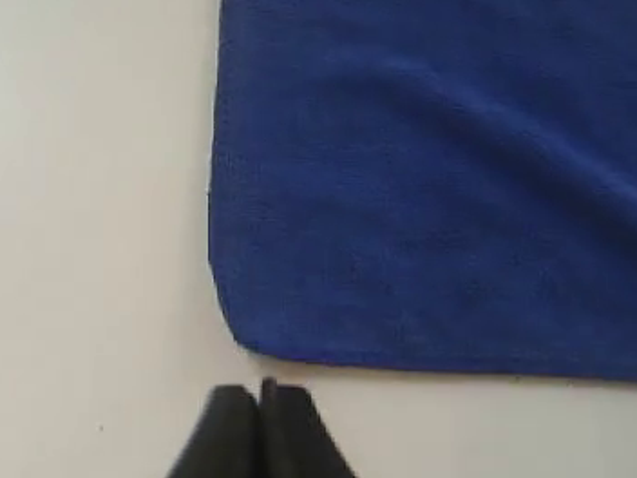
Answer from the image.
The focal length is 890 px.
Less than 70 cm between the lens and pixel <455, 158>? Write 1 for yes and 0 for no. 1
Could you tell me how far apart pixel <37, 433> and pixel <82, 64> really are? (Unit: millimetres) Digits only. 146
